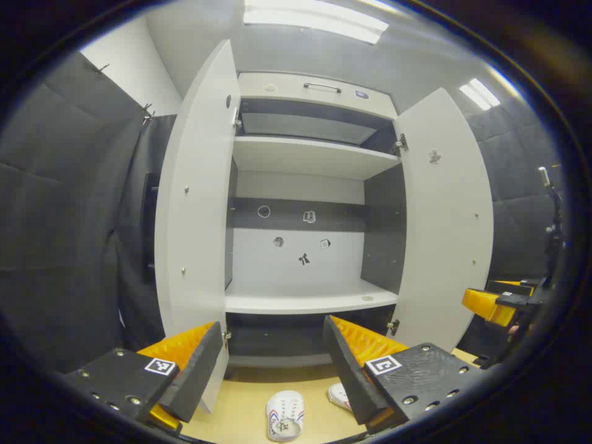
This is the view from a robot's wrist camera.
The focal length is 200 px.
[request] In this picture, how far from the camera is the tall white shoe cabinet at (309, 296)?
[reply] Its depth is about 19.5 in.
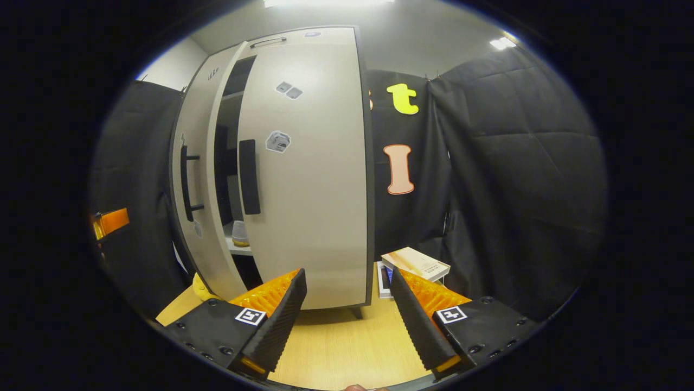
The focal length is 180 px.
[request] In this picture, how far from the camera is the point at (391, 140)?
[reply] Its depth is about 33.0 in.
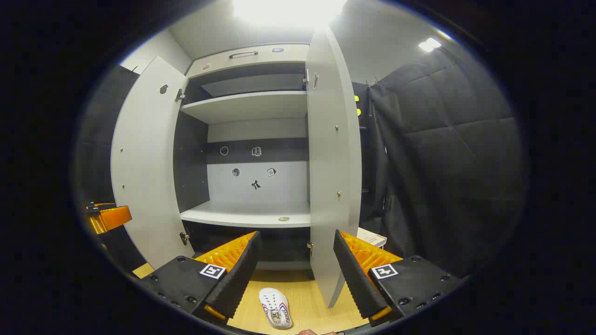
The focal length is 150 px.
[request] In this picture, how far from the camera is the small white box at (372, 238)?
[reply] Its depth is about 21.6 in.
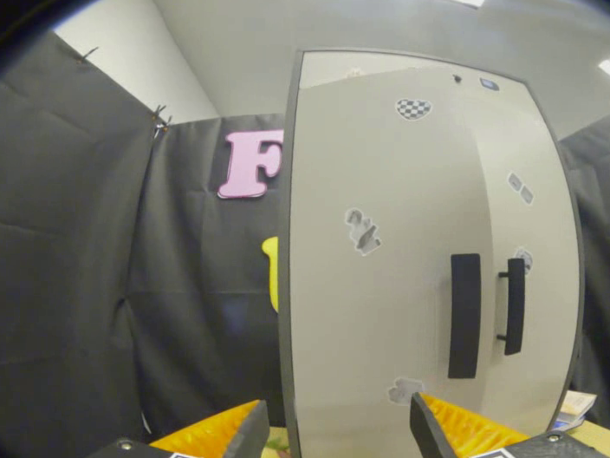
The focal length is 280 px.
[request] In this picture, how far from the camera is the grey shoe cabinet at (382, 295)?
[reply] Its depth is about 12.2 in.
